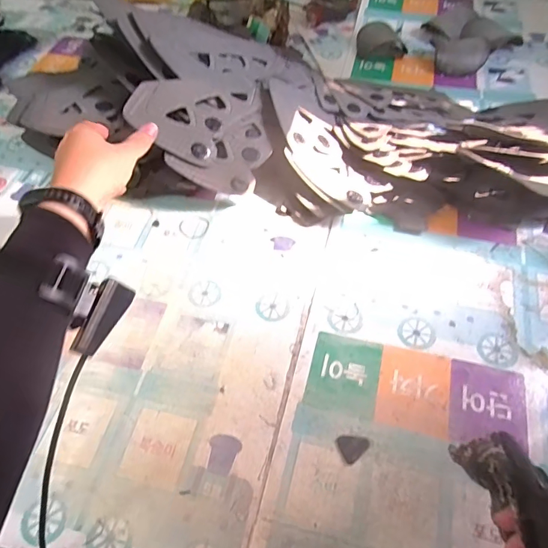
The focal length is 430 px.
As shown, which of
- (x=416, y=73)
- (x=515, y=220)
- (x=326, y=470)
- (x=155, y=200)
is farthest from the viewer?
(x=416, y=73)

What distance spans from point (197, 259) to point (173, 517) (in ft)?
0.953

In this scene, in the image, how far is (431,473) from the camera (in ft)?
1.304

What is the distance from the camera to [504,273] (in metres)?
0.519

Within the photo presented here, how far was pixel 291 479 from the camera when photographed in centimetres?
40.0

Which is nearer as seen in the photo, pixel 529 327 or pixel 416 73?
pixel 529 327

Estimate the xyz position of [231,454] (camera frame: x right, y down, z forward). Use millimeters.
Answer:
(-41, 174, 414)

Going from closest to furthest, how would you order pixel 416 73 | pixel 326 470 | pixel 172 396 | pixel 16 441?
pixel 16 441, pixel 326 470, pixel 172 396, pixel 416 73

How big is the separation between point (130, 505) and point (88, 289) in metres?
0.202

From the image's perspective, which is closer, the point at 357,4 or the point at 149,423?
the point at 149,423

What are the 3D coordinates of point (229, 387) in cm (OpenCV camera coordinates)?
(-4.7, 12.0, 45.3)

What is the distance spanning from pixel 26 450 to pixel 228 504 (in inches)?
7.05

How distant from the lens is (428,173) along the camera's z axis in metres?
0.560

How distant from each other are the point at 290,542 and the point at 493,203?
17.62 inches

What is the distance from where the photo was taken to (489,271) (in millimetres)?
521

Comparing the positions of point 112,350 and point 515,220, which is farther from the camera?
point 515,220

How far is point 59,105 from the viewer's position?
0.638m

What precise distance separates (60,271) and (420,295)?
382 millimetres

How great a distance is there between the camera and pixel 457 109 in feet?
2.264

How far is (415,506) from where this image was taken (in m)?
0.380

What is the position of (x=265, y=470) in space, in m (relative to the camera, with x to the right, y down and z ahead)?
(-0.008, 0.185, 0.405)

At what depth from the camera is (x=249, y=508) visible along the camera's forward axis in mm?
386

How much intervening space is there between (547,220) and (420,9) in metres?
0.642
